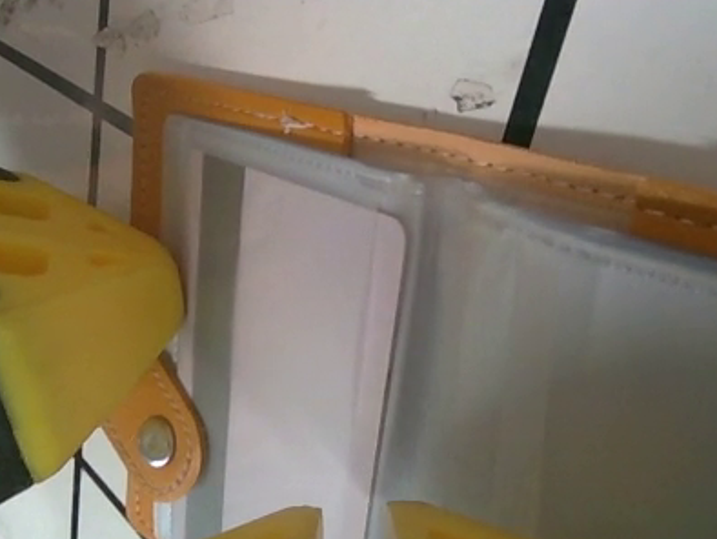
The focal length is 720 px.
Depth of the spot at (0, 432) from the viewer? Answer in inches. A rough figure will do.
Around 4 in

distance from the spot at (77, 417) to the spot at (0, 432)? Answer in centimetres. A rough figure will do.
Around 1 cm

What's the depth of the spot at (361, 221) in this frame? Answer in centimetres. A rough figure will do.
Around 10 cm

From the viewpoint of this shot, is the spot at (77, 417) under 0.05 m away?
No

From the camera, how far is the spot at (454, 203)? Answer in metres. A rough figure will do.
Around 0.09 m

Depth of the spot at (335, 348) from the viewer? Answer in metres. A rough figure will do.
Around 0.11 m

